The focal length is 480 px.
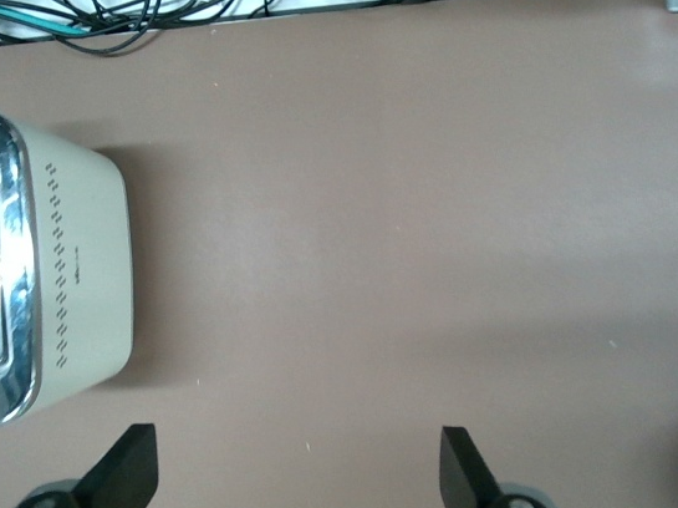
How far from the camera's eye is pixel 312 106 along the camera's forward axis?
521mm

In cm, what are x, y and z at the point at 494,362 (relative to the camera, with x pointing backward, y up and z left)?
(-50.7, -11.5, -16.4)

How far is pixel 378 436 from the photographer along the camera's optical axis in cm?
51.0

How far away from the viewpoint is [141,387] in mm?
523

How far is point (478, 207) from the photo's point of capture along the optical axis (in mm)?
511

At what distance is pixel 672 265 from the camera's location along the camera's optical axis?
50.1 cm

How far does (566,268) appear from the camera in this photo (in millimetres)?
506

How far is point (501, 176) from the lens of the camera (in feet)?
1.675

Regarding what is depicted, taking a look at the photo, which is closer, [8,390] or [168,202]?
[8,390]

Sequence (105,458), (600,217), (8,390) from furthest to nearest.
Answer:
(600,217) → (8,390) → (105,458)

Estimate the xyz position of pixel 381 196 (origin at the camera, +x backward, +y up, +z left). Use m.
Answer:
(-0.516, 0.061, -0.044)

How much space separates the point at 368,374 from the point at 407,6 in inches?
15.40

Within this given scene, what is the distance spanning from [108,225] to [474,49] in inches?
16.28

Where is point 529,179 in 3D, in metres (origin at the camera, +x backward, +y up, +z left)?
(-0.509, 0.077, -0.198)

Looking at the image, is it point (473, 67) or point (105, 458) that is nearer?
point (105, 458)

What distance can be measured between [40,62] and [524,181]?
1.787ft

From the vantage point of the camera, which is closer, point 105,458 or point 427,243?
point 105,458

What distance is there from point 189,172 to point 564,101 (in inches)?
15.85

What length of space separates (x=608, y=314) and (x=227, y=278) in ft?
1.327

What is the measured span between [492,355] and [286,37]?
0.402 meters

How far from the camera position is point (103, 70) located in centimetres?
53.1

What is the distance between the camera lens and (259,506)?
1.687 feet

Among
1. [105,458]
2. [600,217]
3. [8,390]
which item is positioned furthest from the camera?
[600,217]
